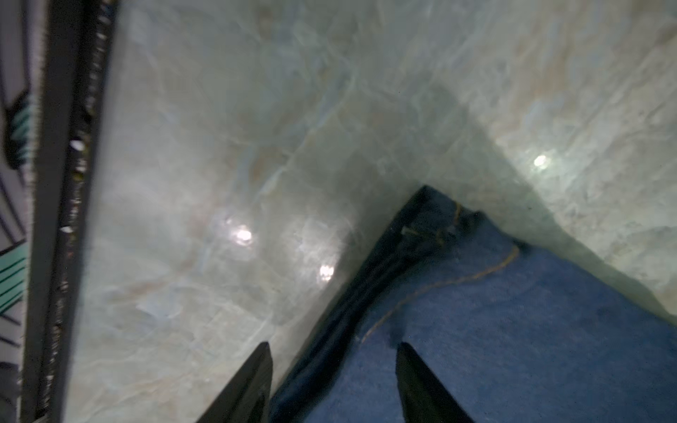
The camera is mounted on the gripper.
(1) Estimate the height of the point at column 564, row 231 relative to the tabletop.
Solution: 0.0 centimeters
